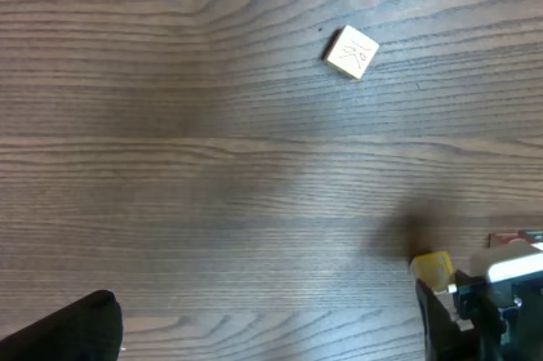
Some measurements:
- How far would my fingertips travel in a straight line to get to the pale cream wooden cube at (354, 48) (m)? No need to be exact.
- about 0.25 m
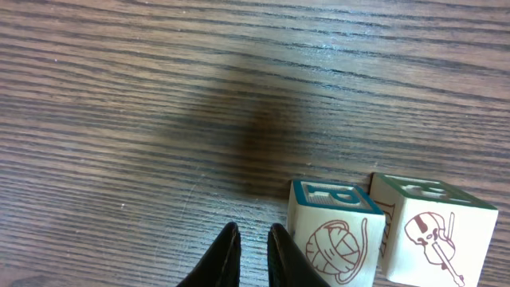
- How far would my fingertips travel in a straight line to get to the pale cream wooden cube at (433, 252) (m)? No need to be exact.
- about 0.06 m
